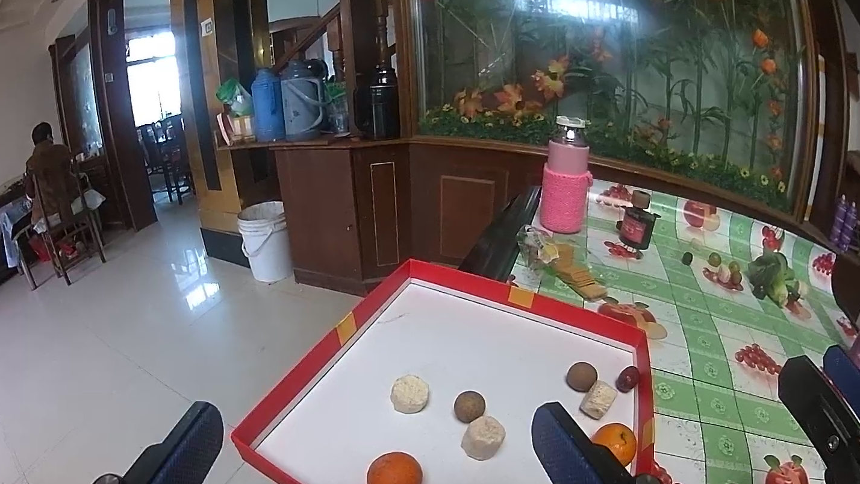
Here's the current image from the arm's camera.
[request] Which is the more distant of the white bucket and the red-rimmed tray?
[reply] The white bucket, it's more distant.
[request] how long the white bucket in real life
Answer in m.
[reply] About 0.443 m, I think.
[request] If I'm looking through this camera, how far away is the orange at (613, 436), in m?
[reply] Roughly 0.199 m from the viewpoint.
